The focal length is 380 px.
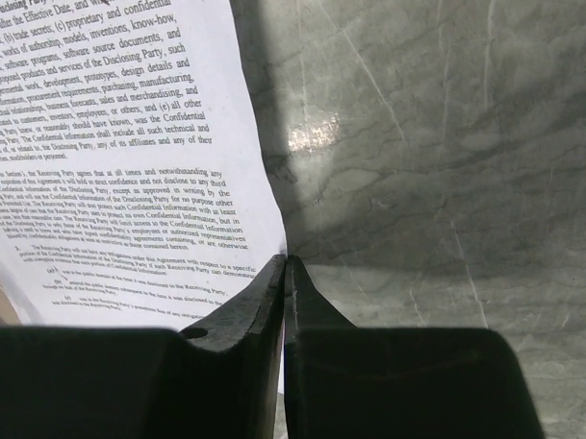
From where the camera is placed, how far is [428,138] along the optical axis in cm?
10.9

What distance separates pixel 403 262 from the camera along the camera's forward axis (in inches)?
5.41

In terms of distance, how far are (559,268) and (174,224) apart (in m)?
0.14

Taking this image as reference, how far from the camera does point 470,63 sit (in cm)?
9.4

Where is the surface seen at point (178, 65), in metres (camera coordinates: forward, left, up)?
(0.121, 0.037, 0.049)

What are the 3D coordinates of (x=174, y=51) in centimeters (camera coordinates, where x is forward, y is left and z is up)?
(11.9, 3.7, 5.3)

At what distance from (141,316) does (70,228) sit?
0.06 m

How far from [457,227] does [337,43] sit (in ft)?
0.22

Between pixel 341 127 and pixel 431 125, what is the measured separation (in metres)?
0.03

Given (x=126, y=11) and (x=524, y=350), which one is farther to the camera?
(x=524, y=350)

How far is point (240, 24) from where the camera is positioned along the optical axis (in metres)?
0.11

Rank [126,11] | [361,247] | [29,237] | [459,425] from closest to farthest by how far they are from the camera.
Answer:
[459,425] → [126,11] → [361,247] → [29,237]

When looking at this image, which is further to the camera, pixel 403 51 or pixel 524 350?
pixel 524 350

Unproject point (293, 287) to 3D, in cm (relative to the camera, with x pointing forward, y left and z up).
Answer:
(10.6, 0.0, -1.9)

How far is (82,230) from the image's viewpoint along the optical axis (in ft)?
0.62

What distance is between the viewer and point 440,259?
13.1cm

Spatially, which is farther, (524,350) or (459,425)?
(524,350)

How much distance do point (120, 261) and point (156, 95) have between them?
9.9cm

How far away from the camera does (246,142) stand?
0.13 metres

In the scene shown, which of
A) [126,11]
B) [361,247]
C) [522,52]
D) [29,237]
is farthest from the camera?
[29,237]

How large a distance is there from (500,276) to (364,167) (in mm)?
60

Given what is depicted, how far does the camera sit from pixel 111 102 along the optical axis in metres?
0.14

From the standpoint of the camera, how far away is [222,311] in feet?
0.29
